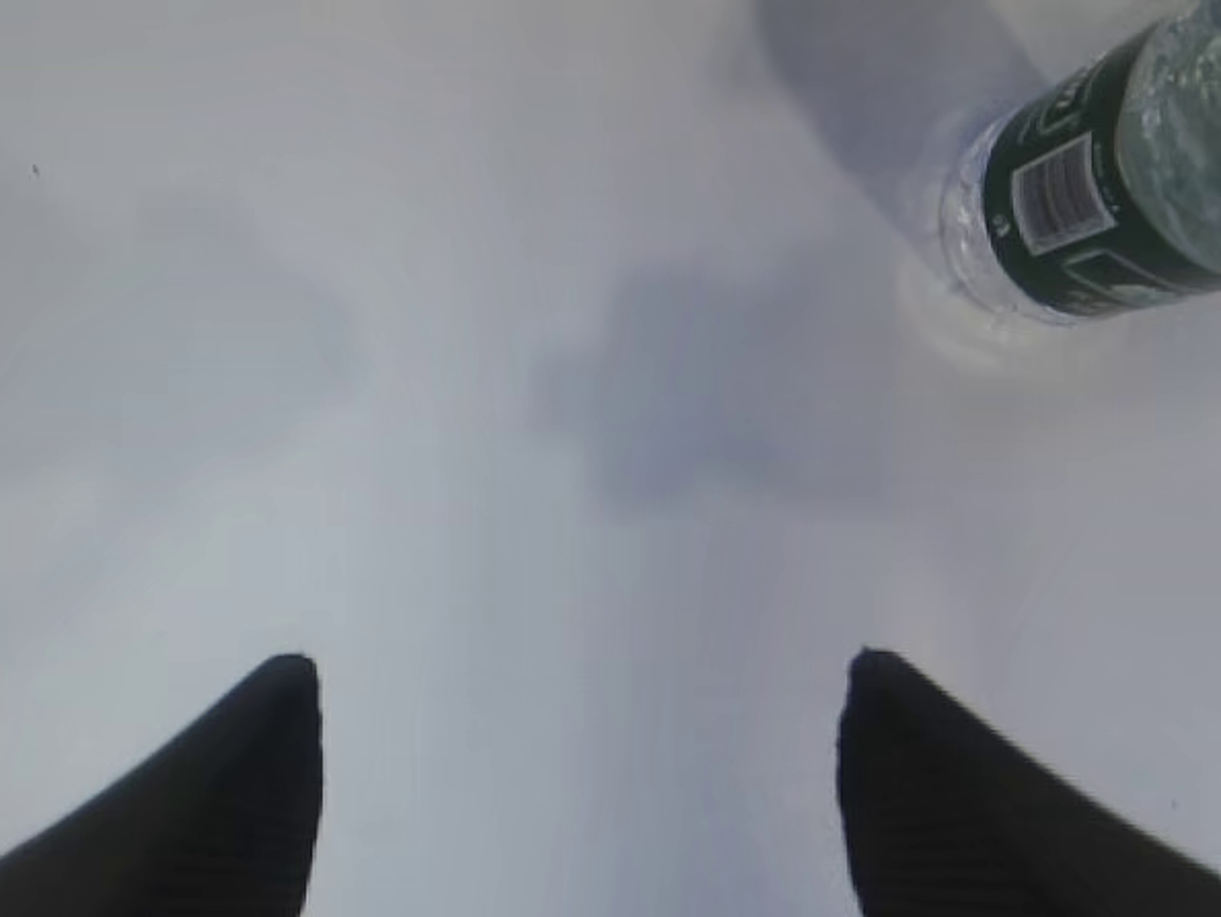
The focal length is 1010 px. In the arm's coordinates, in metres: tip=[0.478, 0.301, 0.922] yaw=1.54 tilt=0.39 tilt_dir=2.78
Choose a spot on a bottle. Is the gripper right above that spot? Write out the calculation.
Bottle: at (1082, 204)
Going straight down, the gripper lands at: (500, 583)
Offset right in the image ~ 0.116 m
Offset up in the image ~ 0.087 m
Image right, in the arm's axes = (cos(yaw), sin(yaw)) = (cos(1.54), sin(1.54)) = (0.031, 1.000)
Image up, in the arm's axes = (-sin(yaw), cos(yaw)) = (-1.000, 0.031)
Move = offset right * image right + offset up * image up = 0.116 * (0.031, 1.000) + 0.087 * (-1.000, 0.031) = (-0.083, 0.119) m
Target = tip + move = (0.478, 0.301) + (-0.083, 0.119) = (0.395, 0.420) m
Length of the move = sqrt((-0.083)**2 + 0.119**2) = 0.145 m
Lined up (within 0.02 m)? 0.145 >= 0.02, so no
